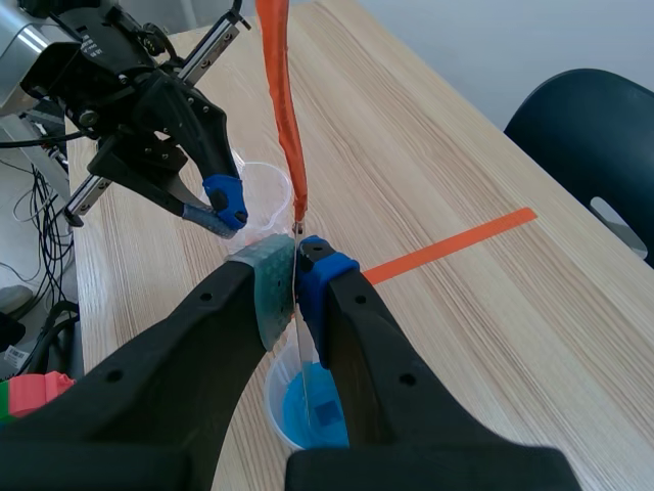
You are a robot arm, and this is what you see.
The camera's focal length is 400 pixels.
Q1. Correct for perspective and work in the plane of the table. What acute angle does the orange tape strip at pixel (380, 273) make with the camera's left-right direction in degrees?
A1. 23

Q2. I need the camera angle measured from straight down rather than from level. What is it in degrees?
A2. 35

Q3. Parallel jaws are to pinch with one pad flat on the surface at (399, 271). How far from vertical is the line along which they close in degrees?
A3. 0

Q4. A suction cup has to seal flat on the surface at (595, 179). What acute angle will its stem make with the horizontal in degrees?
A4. 5

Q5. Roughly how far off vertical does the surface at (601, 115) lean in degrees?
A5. 36

